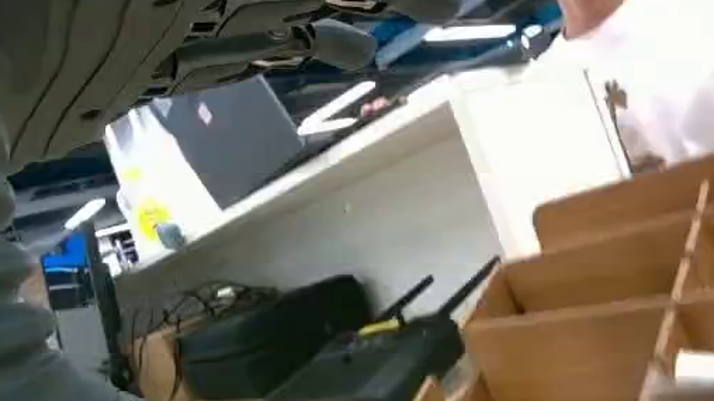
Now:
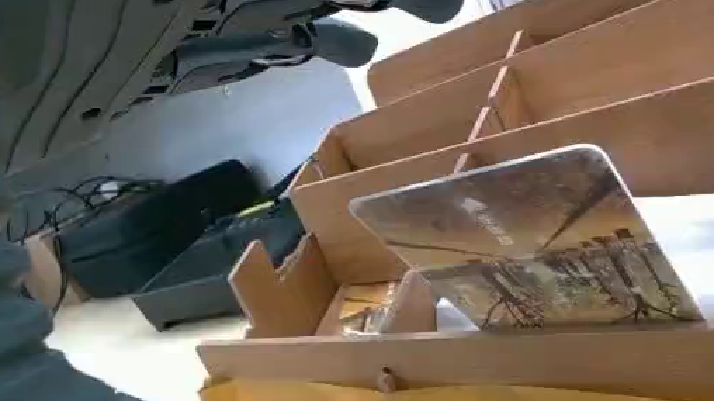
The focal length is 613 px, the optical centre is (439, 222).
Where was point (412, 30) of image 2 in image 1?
[548, 165]
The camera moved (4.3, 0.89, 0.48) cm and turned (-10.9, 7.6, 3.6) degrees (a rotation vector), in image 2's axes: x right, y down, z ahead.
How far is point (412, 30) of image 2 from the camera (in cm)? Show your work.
In image 1: (548, 165)
Lens distortion: small
Without the rotation = (548, 165) rotated by (10.9, -7.6, -3.6) degrees = (460, 41)
Disparity in x = 460 - 412 = 48 px
Pixels from centre = 460 - 439 = 21 px
Depth = (focal length * move right - pixels from centre * move ahead) / disparity = (613 * 4.3 - 21 * 0.48) / 48 = (2635.9 - 10.08) / 48 = 2625.82 / 48 = 54.7 cm
